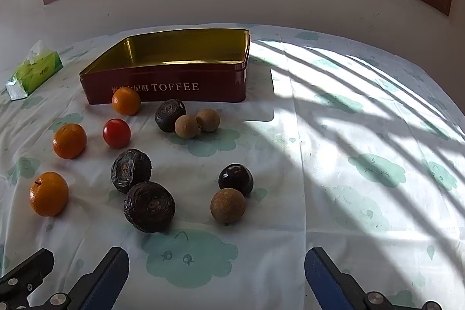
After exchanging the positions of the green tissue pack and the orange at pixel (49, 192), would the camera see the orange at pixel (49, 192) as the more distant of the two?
Yes.

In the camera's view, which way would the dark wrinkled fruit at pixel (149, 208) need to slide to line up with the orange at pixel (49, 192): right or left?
Left.

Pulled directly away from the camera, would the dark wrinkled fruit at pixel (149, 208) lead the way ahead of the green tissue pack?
No.

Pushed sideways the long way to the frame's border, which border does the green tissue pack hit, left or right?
Right.

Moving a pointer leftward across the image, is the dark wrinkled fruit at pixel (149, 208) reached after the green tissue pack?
No.

